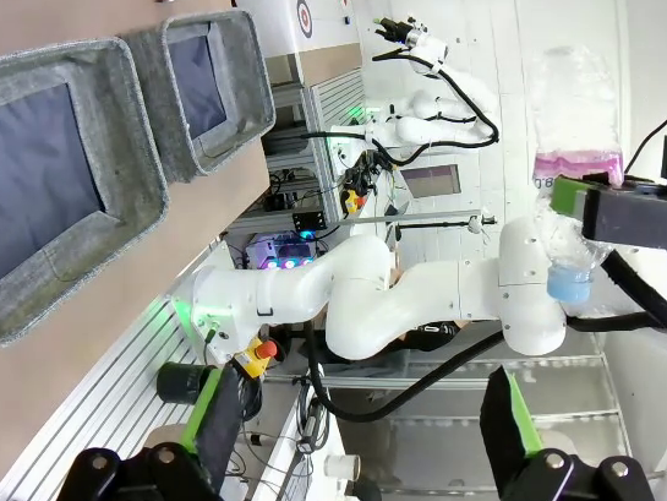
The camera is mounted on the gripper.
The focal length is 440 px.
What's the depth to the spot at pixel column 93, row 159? 1.5 feet
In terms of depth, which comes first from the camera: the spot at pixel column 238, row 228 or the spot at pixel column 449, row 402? the spot at pixel column 238, row 228
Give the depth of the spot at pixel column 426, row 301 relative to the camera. 2.4 feet
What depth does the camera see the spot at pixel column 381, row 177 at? 8.0 feet
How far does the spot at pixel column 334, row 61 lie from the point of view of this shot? 6.8 feet
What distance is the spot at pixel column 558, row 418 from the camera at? 9.2 feet
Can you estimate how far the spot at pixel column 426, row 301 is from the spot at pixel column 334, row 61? 5.6 feet
